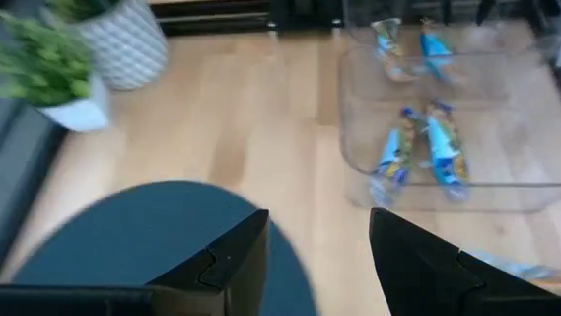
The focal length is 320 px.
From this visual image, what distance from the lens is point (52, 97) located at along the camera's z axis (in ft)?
1.320

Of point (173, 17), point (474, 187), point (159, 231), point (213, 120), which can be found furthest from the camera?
point (173, 17)

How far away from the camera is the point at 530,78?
449mm

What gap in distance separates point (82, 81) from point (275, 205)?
298mm

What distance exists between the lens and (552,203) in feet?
1.171

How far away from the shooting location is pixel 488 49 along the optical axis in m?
0.485

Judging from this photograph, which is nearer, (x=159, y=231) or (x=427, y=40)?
(x=159, y=231)

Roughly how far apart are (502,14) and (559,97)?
17.0 cm

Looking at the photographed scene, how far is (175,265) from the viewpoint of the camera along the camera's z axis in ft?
1.202

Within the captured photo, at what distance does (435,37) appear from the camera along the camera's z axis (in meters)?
0.497

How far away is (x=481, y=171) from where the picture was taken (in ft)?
1.269

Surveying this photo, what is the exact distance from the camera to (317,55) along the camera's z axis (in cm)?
52.1

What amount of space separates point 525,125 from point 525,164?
0.197ft

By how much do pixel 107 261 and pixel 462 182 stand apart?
0.427 metres

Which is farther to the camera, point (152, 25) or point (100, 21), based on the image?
point (152, 25)

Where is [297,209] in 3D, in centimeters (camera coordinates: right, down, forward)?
(2.0, 6.3, 38.8)

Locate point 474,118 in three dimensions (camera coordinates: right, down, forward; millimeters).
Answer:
(260, -52, 426)

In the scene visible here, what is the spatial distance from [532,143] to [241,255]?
463mm

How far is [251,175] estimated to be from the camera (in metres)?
0.420

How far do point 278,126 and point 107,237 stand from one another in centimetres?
26.4

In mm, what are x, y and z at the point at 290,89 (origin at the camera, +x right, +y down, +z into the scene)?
(15, -104, 490)

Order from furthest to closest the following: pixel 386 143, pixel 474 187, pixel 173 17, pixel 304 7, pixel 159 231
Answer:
pixel 173 17 > pixel 304 7 > pixel 386 143 > pixel 159 231 > pixel 474 187

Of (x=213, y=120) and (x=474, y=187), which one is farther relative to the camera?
(x=213, y=120)
